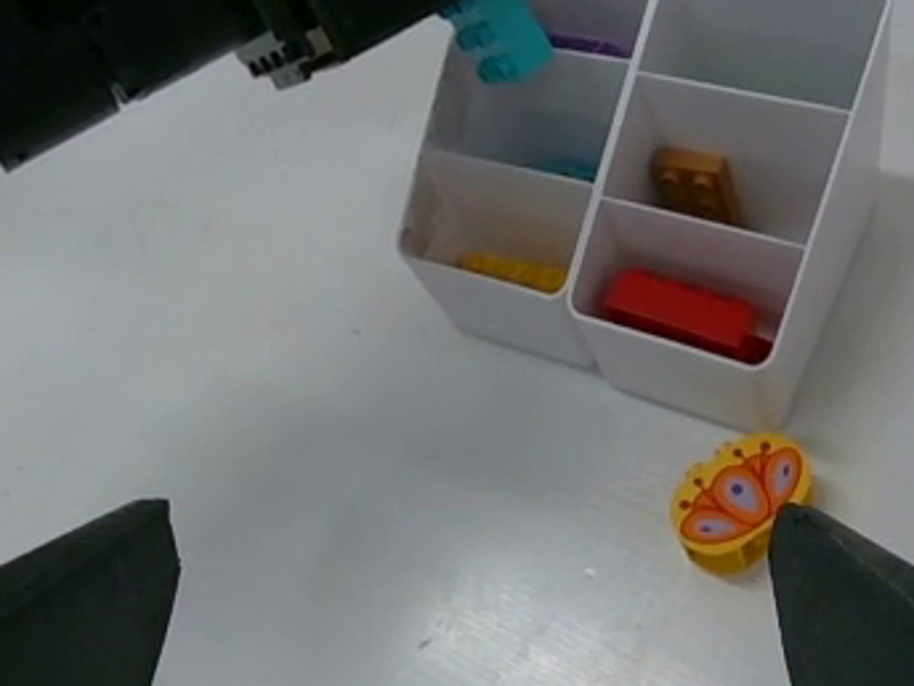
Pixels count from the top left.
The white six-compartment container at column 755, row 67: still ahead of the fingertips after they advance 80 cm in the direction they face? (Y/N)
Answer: N.
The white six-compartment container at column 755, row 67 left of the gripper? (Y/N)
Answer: N.
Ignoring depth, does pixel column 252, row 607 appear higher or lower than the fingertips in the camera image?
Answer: Lower.
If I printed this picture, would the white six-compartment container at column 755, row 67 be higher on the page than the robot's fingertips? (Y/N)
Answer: Y.
